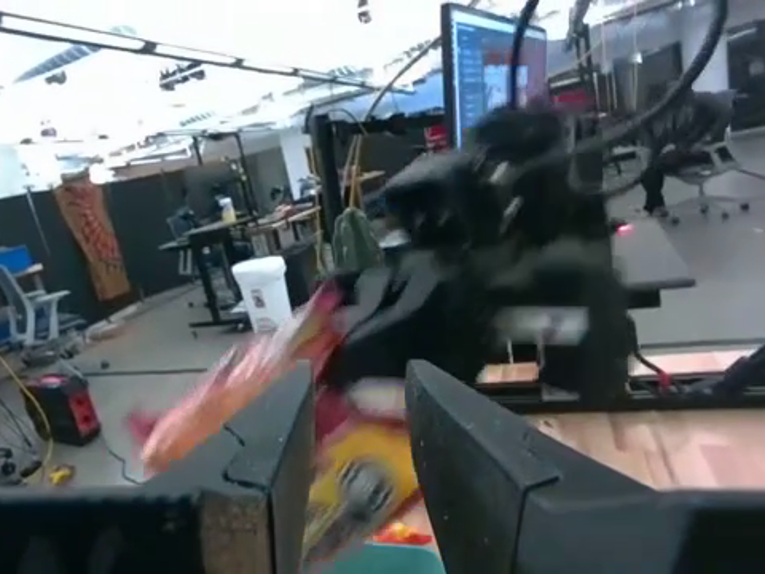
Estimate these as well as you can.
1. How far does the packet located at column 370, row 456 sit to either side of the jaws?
Right 1.4 centimeters
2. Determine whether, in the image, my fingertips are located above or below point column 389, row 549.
Above
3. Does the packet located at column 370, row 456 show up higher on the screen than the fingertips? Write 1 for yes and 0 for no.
0
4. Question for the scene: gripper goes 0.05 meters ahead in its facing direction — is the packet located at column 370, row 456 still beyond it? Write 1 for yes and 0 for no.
1
